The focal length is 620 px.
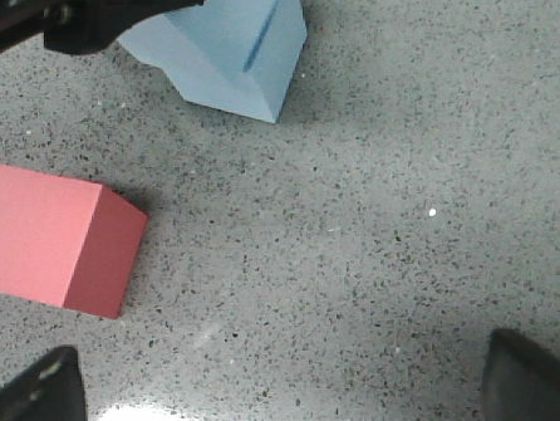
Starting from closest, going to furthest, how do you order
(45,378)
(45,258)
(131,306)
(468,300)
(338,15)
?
1. (45,378)
2. (45,258)
3. (468,300)
4. (131,306)
5. (338,15)

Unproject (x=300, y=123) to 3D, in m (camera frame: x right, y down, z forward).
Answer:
(0.012, -0.050, 0.359)

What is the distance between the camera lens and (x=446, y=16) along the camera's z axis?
0.36 m

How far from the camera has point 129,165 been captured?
14.53 inches

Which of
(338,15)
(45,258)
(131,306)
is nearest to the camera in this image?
(45,258)

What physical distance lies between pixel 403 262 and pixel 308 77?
0.12 m

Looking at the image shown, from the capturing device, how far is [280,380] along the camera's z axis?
12.65 inches

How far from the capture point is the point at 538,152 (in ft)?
1.09

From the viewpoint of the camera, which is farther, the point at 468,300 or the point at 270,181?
the point at 270,181

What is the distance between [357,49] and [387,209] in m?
0.10

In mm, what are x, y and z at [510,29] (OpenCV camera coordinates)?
(130, -102, 353)

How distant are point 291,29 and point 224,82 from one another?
0.06 m

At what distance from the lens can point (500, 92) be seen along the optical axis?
0.34 meters

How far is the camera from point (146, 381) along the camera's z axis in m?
0.33

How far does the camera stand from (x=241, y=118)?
1.198 feet

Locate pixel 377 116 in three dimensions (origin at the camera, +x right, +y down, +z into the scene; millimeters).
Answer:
(55, -54, 352)

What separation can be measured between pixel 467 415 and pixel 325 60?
8.22 inches

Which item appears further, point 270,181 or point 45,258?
point 270,181

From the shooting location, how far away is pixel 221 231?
34.8cm

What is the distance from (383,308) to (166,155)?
0.15m

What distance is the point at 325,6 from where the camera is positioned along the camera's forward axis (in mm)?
376

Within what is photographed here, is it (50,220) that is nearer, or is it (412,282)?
(50,220)

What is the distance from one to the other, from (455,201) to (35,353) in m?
0.25
